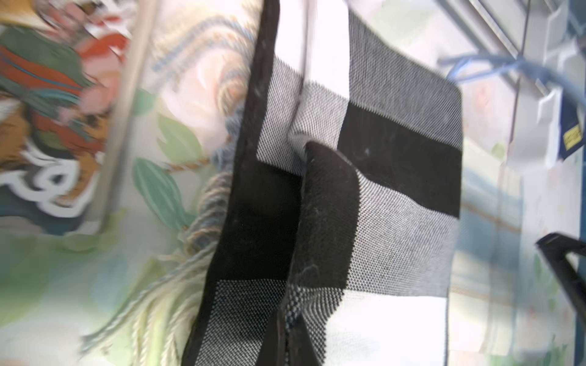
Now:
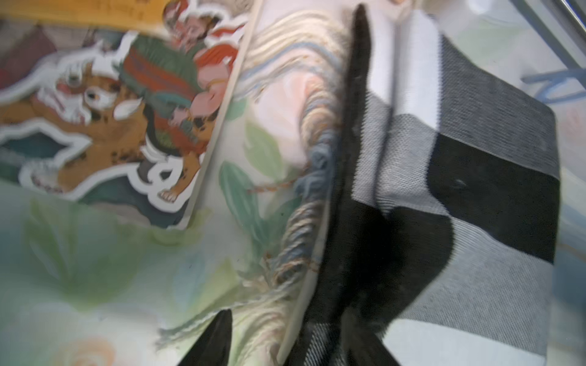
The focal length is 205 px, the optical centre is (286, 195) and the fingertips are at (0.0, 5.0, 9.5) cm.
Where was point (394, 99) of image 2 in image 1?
[304, 68]
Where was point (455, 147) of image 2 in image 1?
[367, 117]
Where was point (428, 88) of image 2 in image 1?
[339, 61]
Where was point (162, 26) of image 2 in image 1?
[32, 14]
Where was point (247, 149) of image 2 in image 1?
[163, 144]
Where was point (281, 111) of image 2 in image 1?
[197, 99]
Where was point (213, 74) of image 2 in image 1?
[102, 66]
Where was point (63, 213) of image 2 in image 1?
out of view
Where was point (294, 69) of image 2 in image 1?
[208, 52]
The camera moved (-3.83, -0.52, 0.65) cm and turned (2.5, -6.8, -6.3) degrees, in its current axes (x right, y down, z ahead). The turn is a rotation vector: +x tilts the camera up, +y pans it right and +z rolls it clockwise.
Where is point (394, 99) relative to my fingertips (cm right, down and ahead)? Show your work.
Match in image 1: (304, 68)
Lens distortion: small
Corrected for the turn = (304, 68) rotated by (-2.5, 6.8, 6.3) degrees = (341, 82)
Parallax in x = 341 - 394 = -53 px
Pixels from centre = 341 - 286 = 55 px
Depth = (focal length · move right - pixels from centre · move ahead) / parallax = (205 · (-3.83) - 55 · 0.65) / (-53) = (-785.15 - 35.75) / (-53) = -820.9 / (-53) = 15.5 cm
Right of the camera ≈ 8.2 cm
Down from the camera ≈ -6.9 cm
From the fingertips = (right, down, depth) - fingertips = (8.2, -6.9, 15.5) - (0.0, 5.0, 9.5) = (8.2, -11.9, 6.0) cm
Is that point where the fingertips would close? no
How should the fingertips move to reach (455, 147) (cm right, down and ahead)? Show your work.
Match in image 1: (367, 117)
Lens distortion: small
Corrected for the turn = (367, 117) rotated by (-2.5, 6.8, 6.3) degrees = (403, 134)
Parallax in x = 403 - 455 = -52 px
Pixels from centre = 403 - 286 = 117 px
Depth = (focal length · move right - pixels from centre · move ahead) / parallax = (205 · (-3.83) - 117 · 0.65) / (-52) = (-785.15 - 76.05) / (-52) = -861.2 / (-52) = 16.6 cm
Right of the camera ≈ 13.8 cm
Down from the camera ≈ -3.7 cm
From the fingertips = (right, down, depth) - fingertips = (13.8, -3.7, 16.6) - (0.0, 5.0, 9.5) = (13.8, -8.7, 7.1) cm
Is that point where the fingertips would close? no
